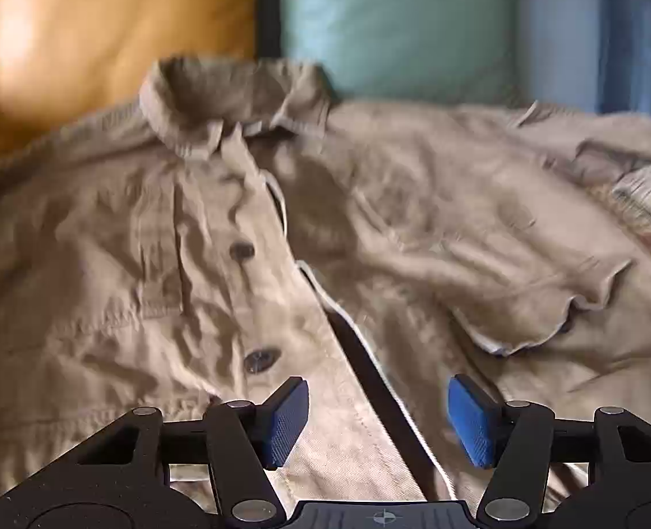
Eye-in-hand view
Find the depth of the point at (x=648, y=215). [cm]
38.7 cm
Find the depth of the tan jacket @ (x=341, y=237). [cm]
33.4 cm
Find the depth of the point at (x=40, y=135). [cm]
43.7 cm
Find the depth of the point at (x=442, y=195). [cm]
38.1 cm
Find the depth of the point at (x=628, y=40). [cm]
62.6 cm
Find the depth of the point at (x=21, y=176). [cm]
39.2 cm
